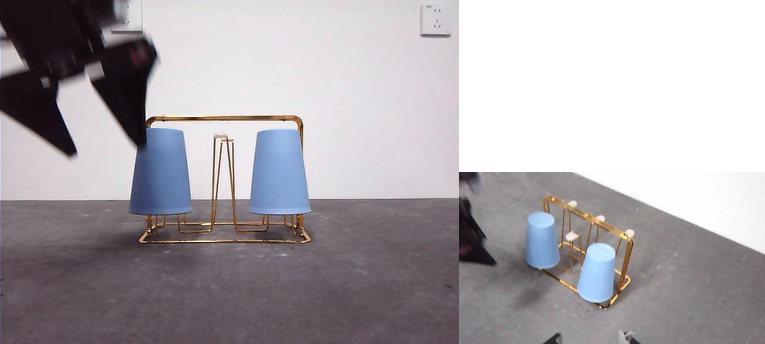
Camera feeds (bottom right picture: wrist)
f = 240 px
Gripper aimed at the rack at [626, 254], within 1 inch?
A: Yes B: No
B: No
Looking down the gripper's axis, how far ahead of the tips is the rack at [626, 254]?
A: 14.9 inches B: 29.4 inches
A: 14.9 inches
